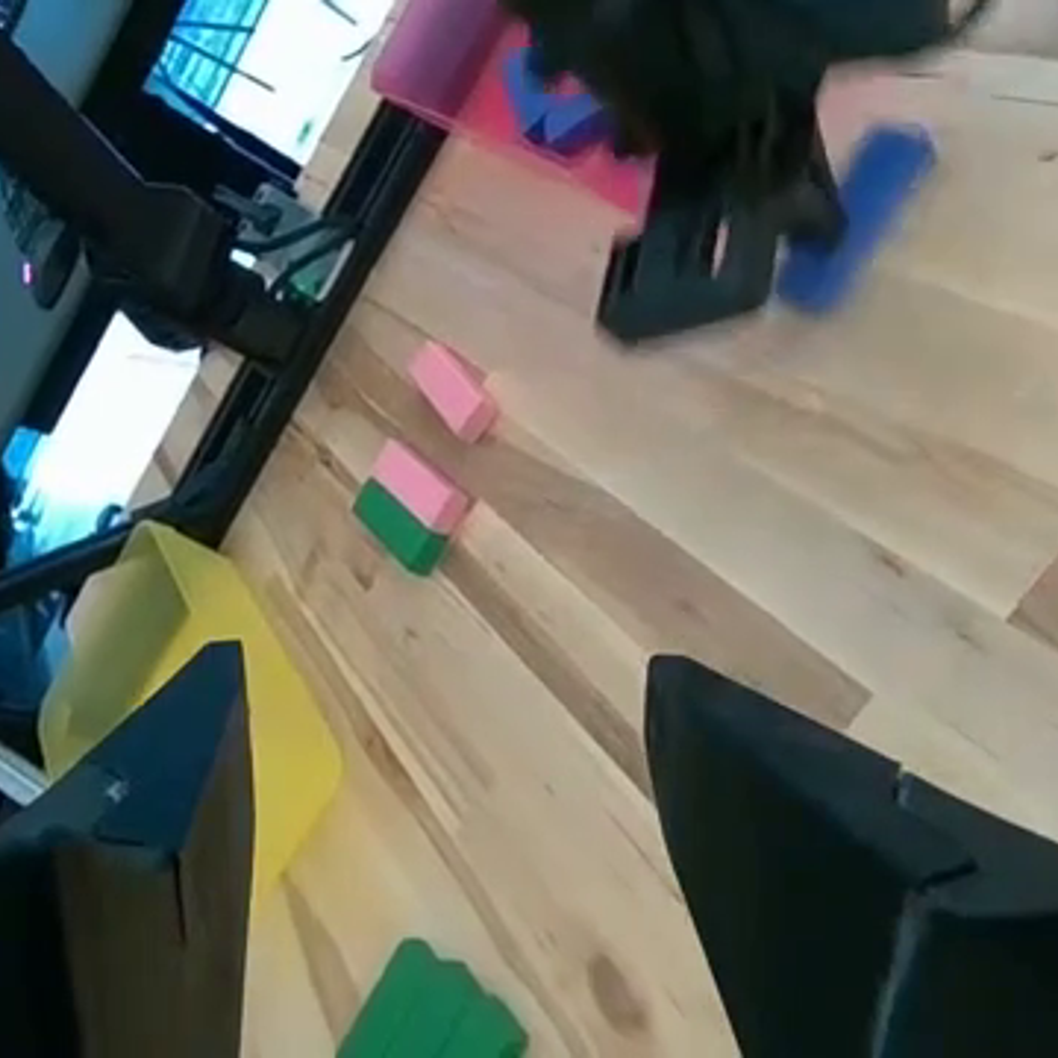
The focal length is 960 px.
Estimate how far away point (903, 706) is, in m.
0.32
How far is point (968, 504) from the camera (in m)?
0.32
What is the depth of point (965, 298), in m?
0.34
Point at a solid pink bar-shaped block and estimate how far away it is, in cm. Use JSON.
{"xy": [445, 377], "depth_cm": 54.6}
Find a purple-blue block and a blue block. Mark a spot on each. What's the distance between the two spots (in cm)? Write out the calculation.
Purple-blue block: pixel (894, 157), depth ≈ 36.0 cm
Blue block: pixel (562, 121), depth ≈ 49.7 cm
Offset in the image plane ≈ 12.8 cm
Depth offset = 49.7 - 36.0 = 13.7 cm
Distance = √(offset in the image plane² + depth offset²) = √(12.8² + 13.7²) = 18.7 cm
